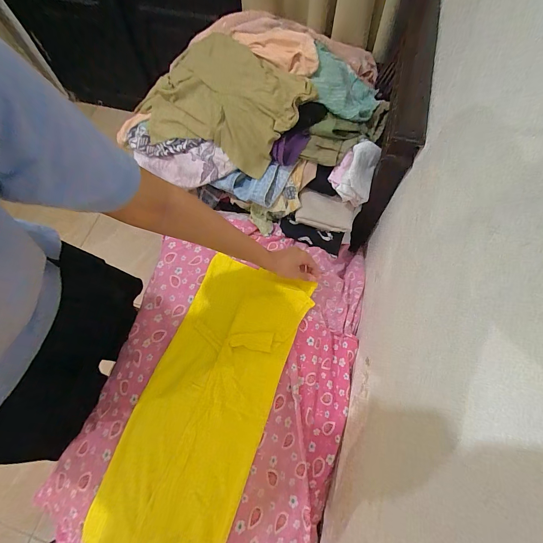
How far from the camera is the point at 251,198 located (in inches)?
27.85

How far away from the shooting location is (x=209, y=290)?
0.617 meters

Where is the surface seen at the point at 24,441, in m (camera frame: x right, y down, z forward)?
(-0.526, 0.362, 0.640)

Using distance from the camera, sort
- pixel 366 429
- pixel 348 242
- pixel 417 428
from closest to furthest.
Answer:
pixel 417 428, pixel 366 429, pixel 348 242

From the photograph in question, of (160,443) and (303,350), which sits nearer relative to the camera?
(160,443)

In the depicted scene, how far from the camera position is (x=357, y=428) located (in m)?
0.511

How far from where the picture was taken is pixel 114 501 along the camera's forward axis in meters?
0.491

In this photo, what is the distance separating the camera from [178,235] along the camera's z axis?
0.438 metres

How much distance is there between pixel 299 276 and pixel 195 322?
0.225m

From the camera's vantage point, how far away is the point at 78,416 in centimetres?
69.8

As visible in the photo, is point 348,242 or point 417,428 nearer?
point 417,428

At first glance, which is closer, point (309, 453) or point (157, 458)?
point (157, 458)

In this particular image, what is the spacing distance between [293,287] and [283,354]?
13.5 centimetres

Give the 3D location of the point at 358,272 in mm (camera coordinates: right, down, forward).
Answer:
(224, 2, 776)

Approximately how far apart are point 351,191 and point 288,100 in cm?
24.1

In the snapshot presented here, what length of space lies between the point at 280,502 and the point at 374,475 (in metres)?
0.224

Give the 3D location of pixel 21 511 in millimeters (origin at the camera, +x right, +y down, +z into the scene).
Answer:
(-833, 800, 1000)

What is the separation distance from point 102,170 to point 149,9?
5.207ft

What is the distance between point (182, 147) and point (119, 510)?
74.6cm

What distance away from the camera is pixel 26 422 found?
0.654m

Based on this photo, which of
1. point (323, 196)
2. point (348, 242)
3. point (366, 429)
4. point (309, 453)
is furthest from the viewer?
point (348, 242)

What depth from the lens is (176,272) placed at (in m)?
0.672

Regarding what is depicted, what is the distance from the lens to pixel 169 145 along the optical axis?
2.501ft
